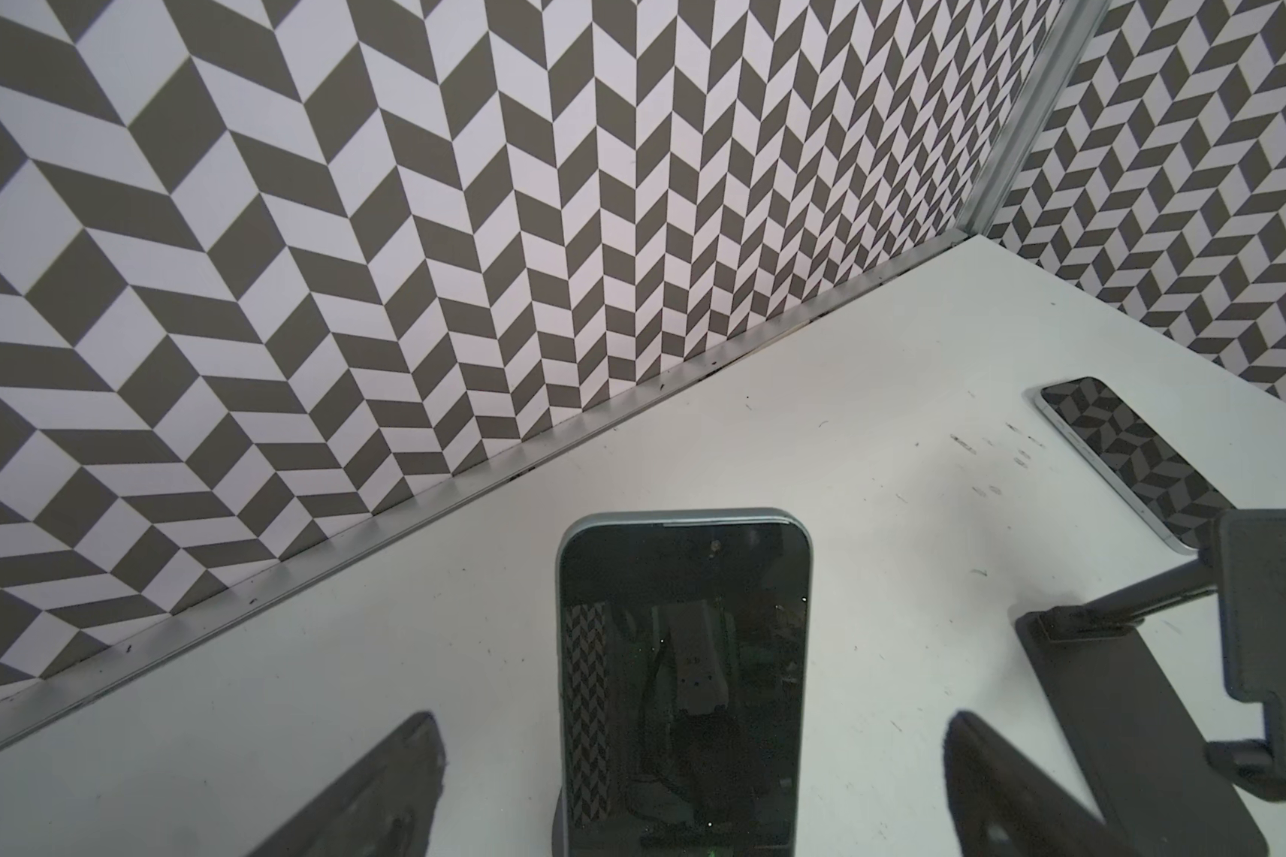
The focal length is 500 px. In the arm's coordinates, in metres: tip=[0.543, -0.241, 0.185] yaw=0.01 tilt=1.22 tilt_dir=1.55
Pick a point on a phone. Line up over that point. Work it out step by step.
Phone: at (683, 659)
Going straight down, the gripper lands at: (650, 807)
Gap right in the image ≈ 0.008 m
Gap up in the image ≈ 0.030 m
Image right, in the arm's axes = (cos(yaw), sin(yaw)) = (cos(0.01), sin(0.01)) = (1.000, 0.010)
Image up, in the arm's axes = (-sin(yaw), cos(yaw)) = (-0.010, 1.000)
Move = gap right × image right + gap up × image up = 0.008 × (1.000, 0.010) + 0.030 × (-0.010, 1.000) = (0.008, 0.030) m
New position = tip + move = (0.543, -0.241) + (0.008, 0.030) = (0.551, -0.211) m
Distance to move = √(0.008² + 0.030²) = 0.031 m
Already lined up (within 0.02 m)? 0.031 ≥ 0.02, so no
